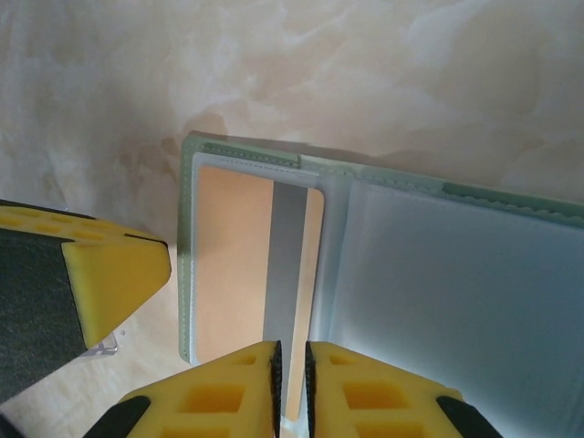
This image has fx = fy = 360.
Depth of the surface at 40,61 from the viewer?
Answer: ~208 millimetres.
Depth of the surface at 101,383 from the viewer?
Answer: ~239 millimetres.
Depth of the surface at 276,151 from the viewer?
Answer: ~122 millimetres.
